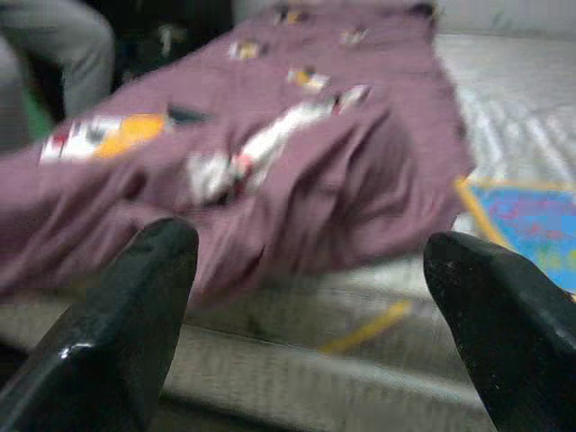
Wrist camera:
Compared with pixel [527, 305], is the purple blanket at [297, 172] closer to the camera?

No.

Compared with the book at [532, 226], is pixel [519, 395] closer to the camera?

Yes.

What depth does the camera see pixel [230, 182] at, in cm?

About 34.2 centimeters.

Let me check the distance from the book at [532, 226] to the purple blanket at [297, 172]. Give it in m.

About 0.256 meters.

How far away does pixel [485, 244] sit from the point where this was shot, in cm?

About 8.4 centimeters.

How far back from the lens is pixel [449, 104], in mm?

About 610 millimeters.

